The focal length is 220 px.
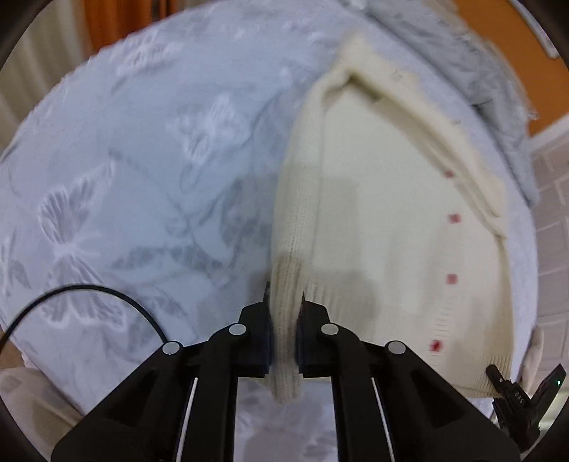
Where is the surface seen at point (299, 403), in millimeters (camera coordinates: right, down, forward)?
(13, 133, 131)

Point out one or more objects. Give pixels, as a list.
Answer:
- grey blanket (462, 63)
- thin black cable (89, 287)

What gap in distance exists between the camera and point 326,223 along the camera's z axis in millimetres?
164

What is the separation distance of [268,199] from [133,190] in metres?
0.105

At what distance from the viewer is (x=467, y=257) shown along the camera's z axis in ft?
0.692

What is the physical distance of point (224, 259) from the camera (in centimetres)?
14.4

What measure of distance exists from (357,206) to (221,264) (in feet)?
0.384

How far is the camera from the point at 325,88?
18.6cm

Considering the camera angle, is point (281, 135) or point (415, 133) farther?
point (415, 133)

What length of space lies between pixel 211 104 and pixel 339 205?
14.7 cm

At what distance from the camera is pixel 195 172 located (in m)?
0.152

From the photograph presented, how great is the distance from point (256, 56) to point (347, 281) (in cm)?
27.4

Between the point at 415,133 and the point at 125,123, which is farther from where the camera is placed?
the point at 415,133

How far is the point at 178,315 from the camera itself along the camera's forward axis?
126 mm

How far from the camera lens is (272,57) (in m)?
0.216

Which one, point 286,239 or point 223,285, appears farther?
point 223,285

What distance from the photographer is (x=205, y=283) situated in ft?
0.448

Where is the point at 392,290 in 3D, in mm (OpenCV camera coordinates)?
(92, 50, 166)
